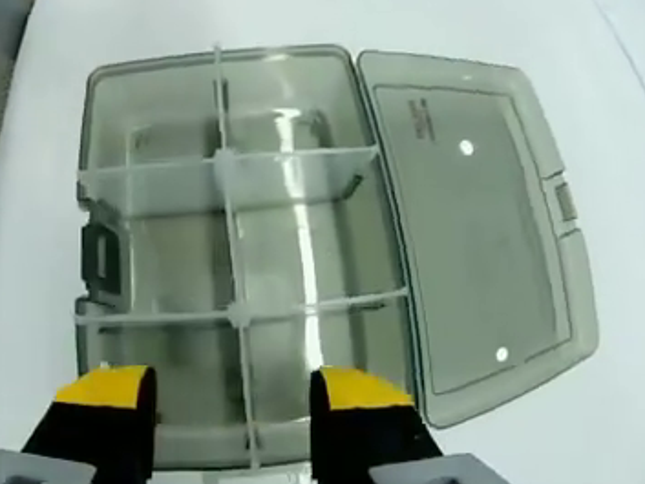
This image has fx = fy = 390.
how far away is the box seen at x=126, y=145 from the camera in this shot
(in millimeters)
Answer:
I'd say 170 millimeters.
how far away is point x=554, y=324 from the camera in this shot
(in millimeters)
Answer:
I'd say 168 millimeters.
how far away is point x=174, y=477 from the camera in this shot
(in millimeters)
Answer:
I'd say 144 millimeters.
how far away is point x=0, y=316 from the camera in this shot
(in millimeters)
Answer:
I'd say 141 millimeters.
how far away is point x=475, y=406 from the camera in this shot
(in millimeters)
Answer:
I'd say 139 millimeters.
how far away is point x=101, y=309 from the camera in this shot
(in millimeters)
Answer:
I'd say 120 millimeters.
